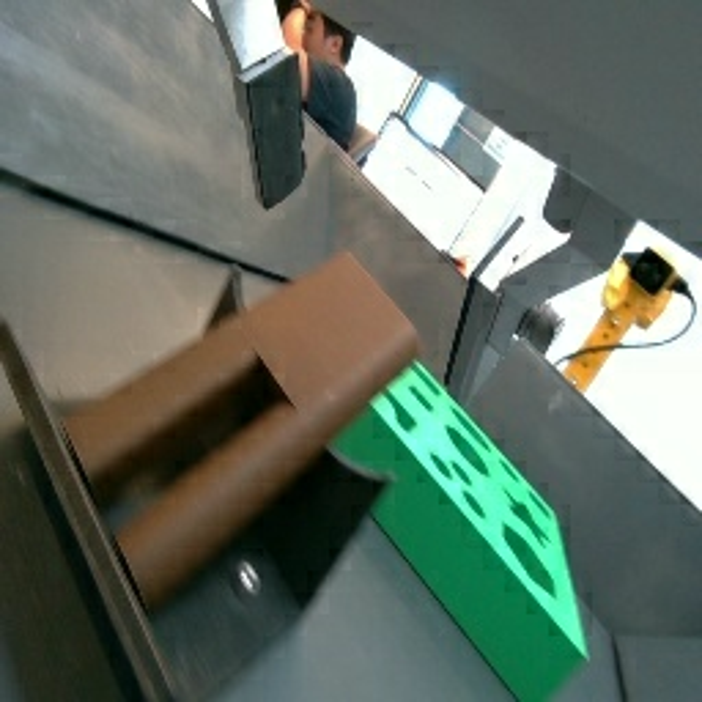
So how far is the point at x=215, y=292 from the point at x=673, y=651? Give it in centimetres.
54.5
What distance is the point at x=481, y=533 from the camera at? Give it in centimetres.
29.1
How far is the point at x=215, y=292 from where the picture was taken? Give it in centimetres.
40.2
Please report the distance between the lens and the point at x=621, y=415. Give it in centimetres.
204.3
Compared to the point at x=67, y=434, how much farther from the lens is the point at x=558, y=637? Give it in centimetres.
11.8
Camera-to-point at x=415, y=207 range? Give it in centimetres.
236.5
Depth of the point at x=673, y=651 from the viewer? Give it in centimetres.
44.6
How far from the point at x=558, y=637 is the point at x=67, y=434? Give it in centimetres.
29.3
